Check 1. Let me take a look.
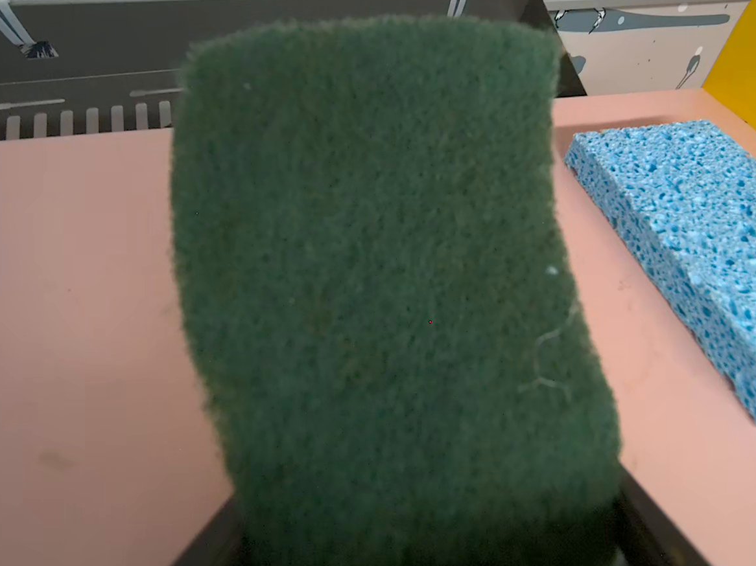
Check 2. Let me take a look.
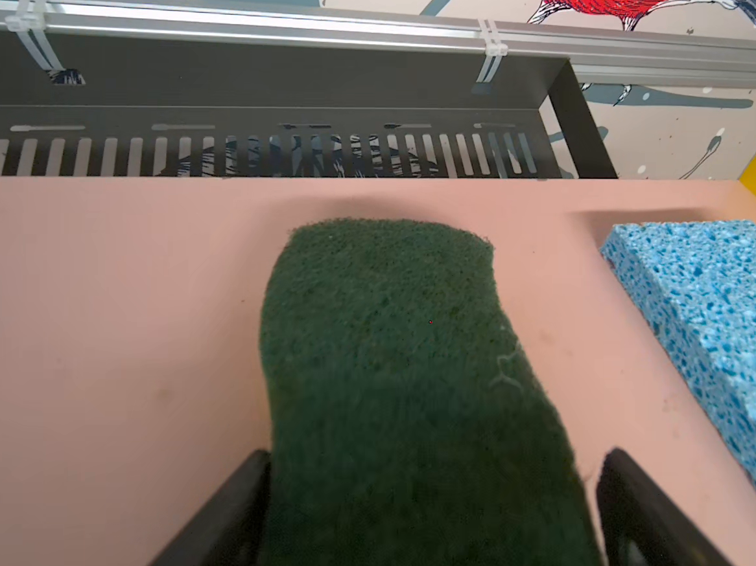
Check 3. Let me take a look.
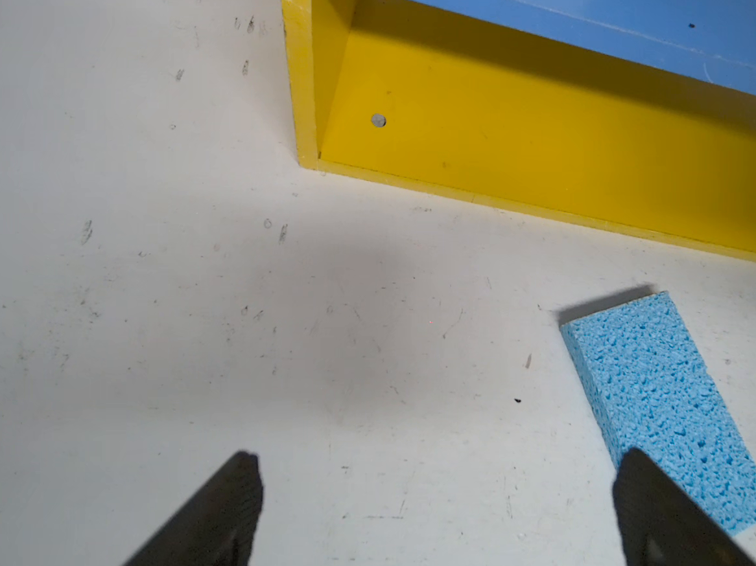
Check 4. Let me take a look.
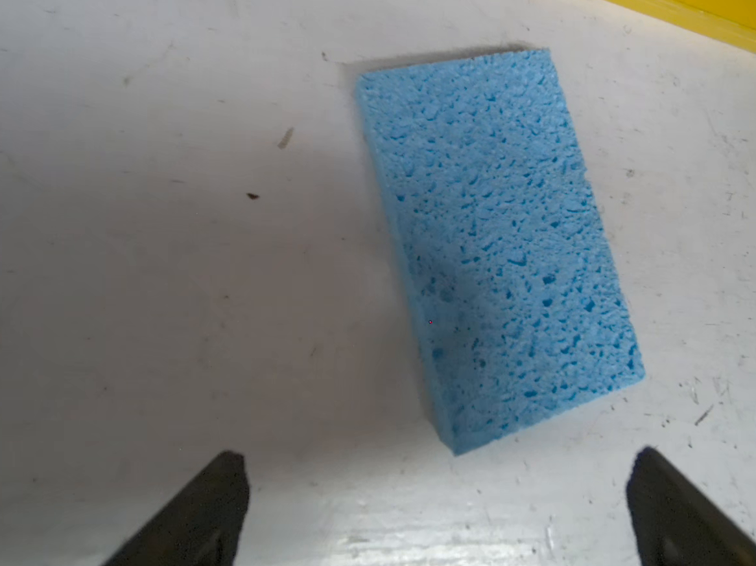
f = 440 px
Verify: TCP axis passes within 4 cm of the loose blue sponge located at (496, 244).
yes
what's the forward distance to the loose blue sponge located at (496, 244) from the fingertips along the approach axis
7.0 cm
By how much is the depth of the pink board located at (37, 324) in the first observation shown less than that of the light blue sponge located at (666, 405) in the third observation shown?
12.0 cm
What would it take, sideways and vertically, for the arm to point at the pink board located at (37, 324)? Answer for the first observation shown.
11.4 cm to the left, 0.7 cm up
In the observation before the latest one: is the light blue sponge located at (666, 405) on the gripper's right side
yes
